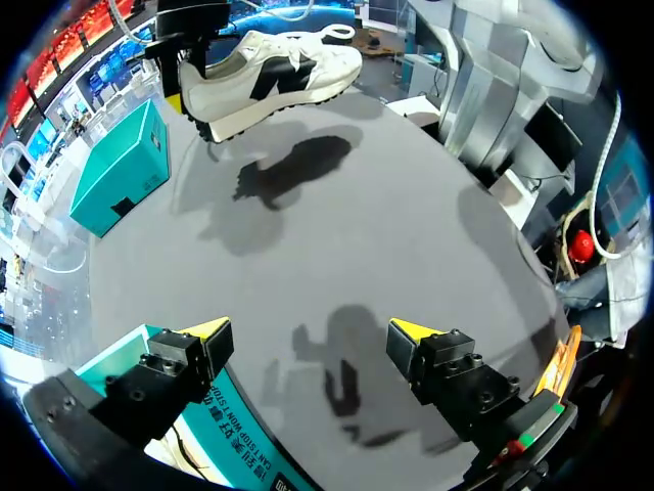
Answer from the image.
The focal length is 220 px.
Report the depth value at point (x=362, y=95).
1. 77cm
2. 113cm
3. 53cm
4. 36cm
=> 3.
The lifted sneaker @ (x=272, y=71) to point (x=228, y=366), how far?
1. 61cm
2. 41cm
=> 2.
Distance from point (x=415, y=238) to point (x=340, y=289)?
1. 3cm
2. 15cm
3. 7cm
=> 2.
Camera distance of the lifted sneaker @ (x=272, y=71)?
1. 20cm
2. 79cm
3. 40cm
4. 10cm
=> 1.
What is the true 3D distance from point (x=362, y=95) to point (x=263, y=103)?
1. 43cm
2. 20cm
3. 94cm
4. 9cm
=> 1.
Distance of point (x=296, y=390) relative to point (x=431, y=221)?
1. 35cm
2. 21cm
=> 1.
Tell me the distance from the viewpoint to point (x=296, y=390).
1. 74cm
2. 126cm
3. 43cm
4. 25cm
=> 4.
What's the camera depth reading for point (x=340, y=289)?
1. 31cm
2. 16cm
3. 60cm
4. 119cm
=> 1.
